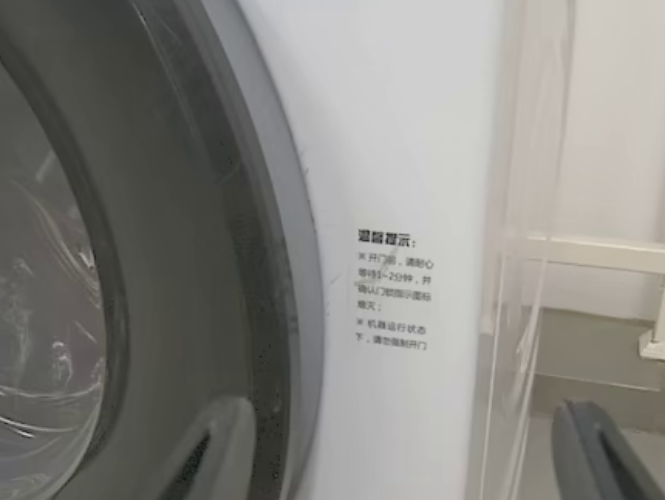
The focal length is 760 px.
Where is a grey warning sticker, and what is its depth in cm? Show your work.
Location: (390, 262)
Edge pixels: (390, 350), (397, 232)
Size in pixels = √((397 − 390)² + (350 − 232)²) = 118 px
True size ≈ 4.9 cm
Distance = focal length × true size / size in pixels = 760 × 4.9 / 118 = 31.6 cm
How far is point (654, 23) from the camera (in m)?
1.15
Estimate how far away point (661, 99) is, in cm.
118.9
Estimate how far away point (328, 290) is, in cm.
31.0
